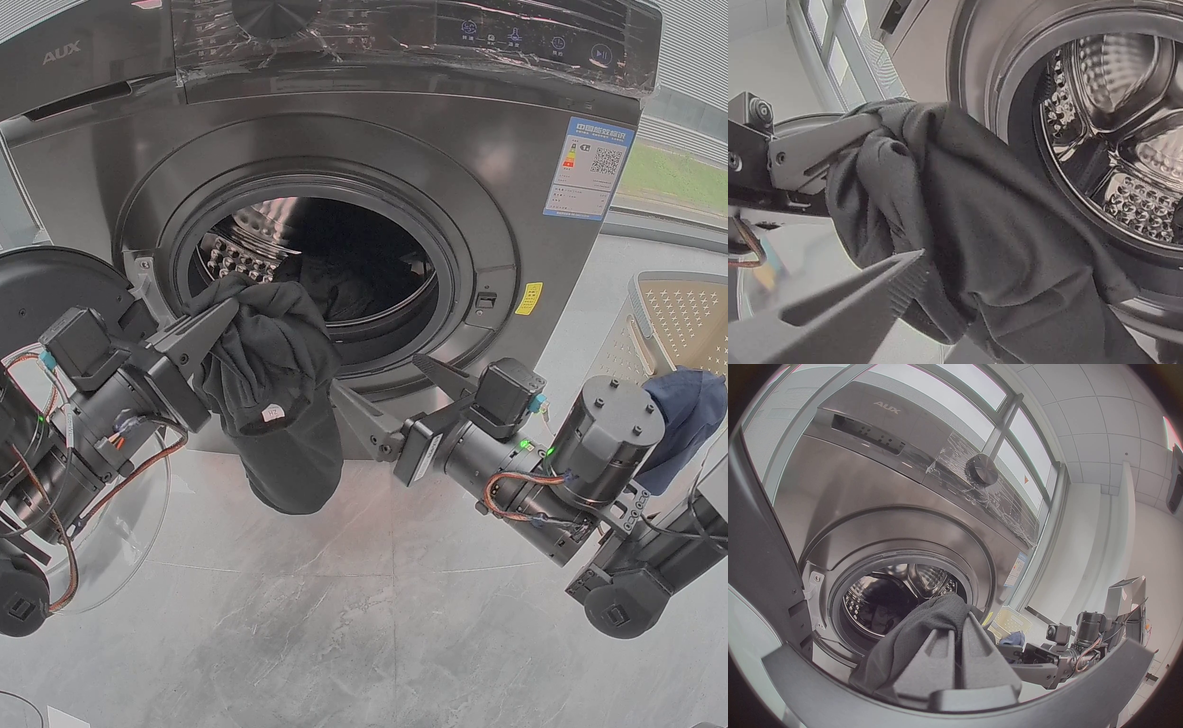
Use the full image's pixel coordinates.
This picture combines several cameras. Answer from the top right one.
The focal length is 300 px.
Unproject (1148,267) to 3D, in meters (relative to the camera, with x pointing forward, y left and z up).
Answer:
(0.310, -0.222, -0.117)

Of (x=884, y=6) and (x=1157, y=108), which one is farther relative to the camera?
(x=1157, y=108)

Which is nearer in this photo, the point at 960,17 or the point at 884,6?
the point at 960,17

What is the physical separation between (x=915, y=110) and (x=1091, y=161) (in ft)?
1.460

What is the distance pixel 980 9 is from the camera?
23.7 centimetres

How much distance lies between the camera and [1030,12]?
0.653ft

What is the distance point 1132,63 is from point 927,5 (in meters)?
0.349

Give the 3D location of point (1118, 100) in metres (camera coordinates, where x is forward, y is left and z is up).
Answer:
(0.468, -0.294, 0.143)

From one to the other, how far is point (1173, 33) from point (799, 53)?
4.455 meters

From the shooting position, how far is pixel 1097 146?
20.93 inches

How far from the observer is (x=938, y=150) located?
0.146m

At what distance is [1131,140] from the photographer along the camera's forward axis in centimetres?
50.0

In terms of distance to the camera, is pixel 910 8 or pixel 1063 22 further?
pixel 910 8

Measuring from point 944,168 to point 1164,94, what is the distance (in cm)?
42.8

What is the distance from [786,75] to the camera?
3.625m

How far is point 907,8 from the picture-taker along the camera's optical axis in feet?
1.035

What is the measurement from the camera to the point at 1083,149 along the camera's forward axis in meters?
0.538
